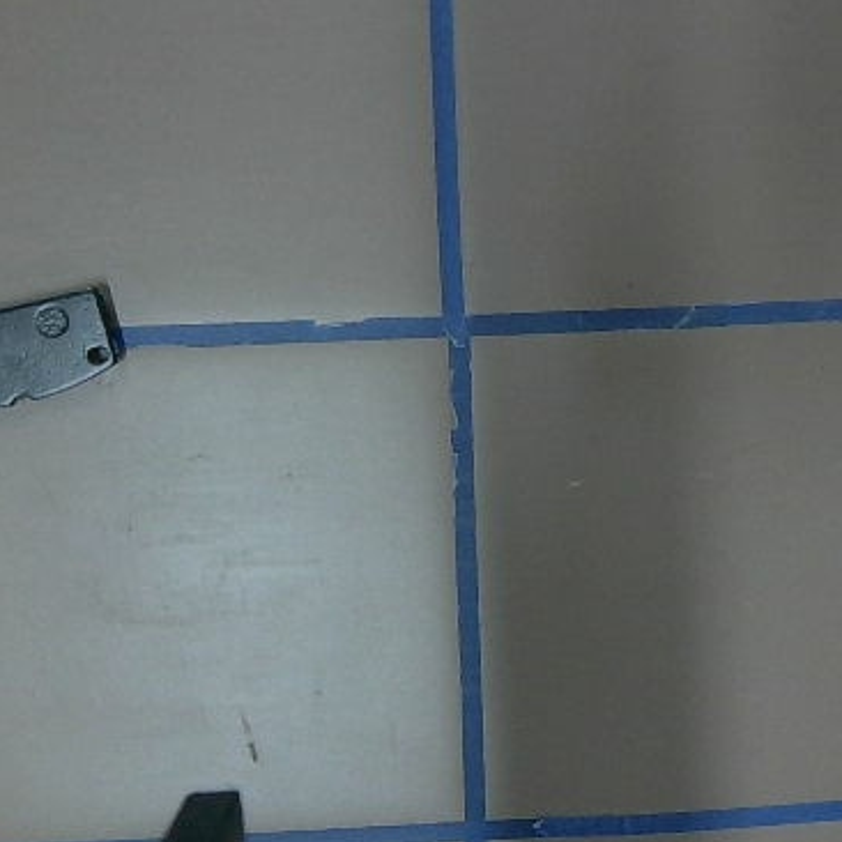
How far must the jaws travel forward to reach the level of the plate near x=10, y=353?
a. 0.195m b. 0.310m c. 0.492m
b
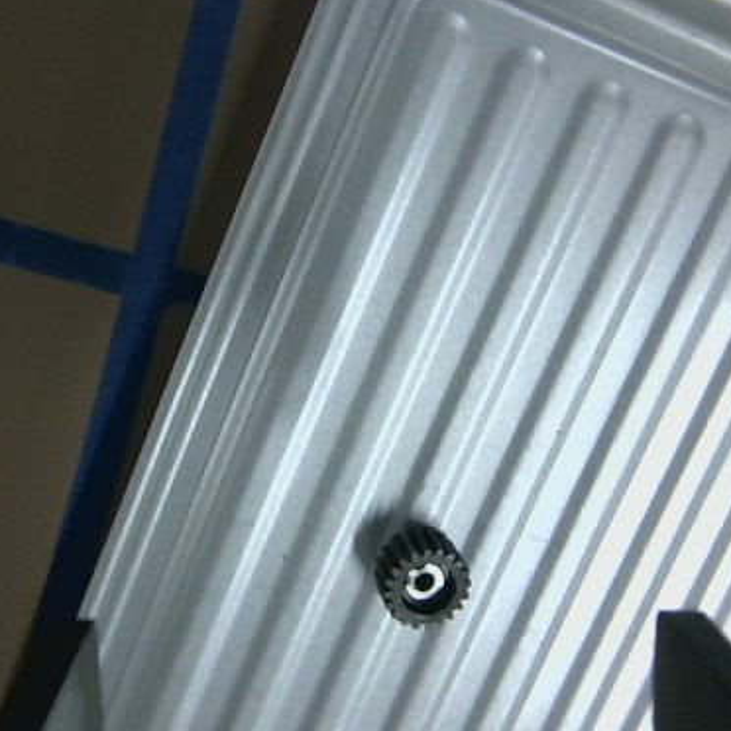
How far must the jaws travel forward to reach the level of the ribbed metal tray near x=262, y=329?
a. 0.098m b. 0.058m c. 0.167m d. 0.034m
b
